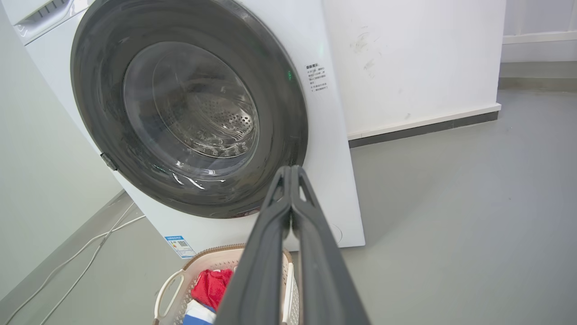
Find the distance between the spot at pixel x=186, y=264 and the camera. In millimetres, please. ~567 millimetres
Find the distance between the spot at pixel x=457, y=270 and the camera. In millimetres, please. ~512 millimetres
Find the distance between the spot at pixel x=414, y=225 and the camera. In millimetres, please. ~648 millimetres
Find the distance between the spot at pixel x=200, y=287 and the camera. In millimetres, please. ~538 millimetres
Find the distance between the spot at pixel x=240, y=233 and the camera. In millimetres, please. ~636 millimetres
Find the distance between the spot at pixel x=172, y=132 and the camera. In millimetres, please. ~556 millimetres
